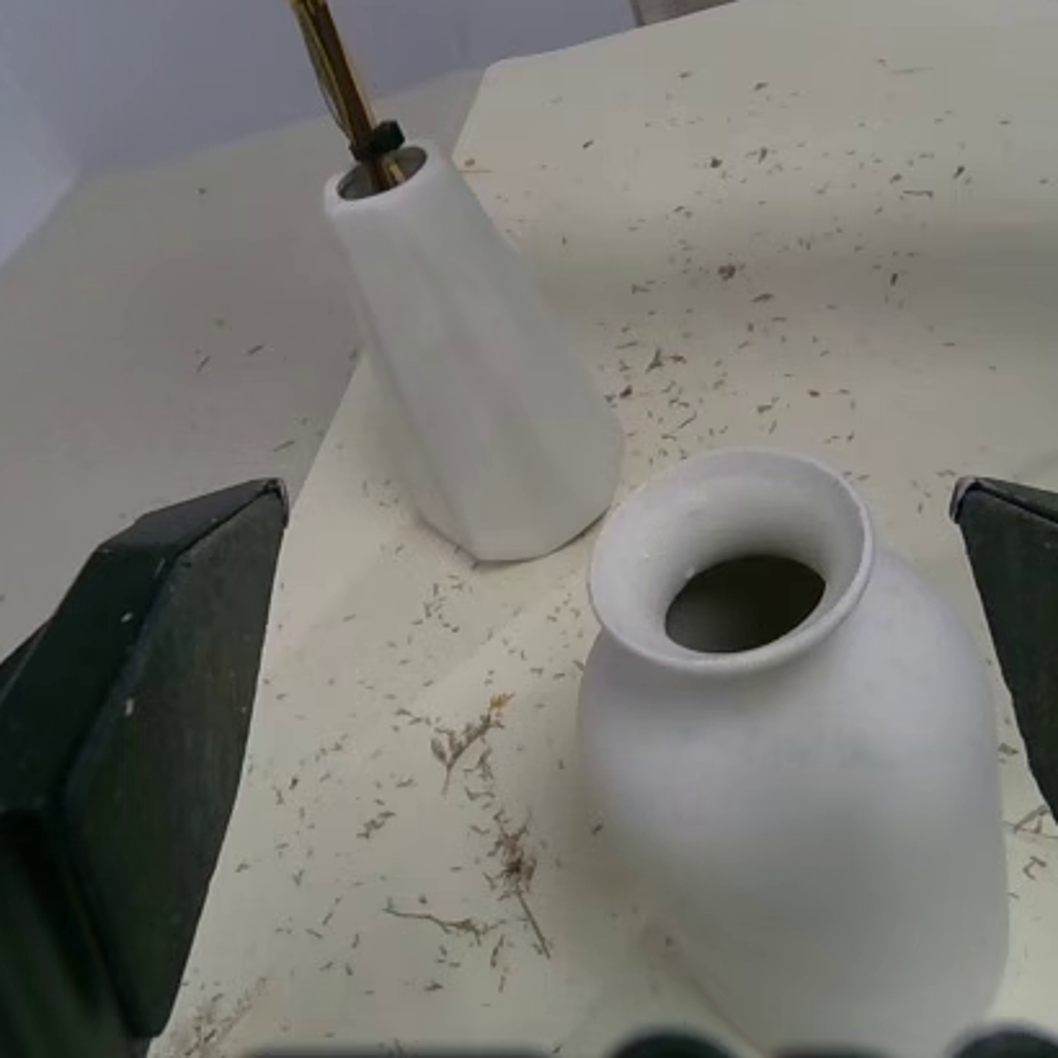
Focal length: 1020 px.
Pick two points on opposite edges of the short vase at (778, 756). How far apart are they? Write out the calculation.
Physical size ≈ 7.2 cm
Opposite edges: (584, 769), (994, 742)
Apparent size = sqrt((994 - 584)^2 + (769 - 742)^2) = 411 px
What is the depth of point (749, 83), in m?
0.569
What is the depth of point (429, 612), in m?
0.362
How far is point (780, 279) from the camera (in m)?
0.430
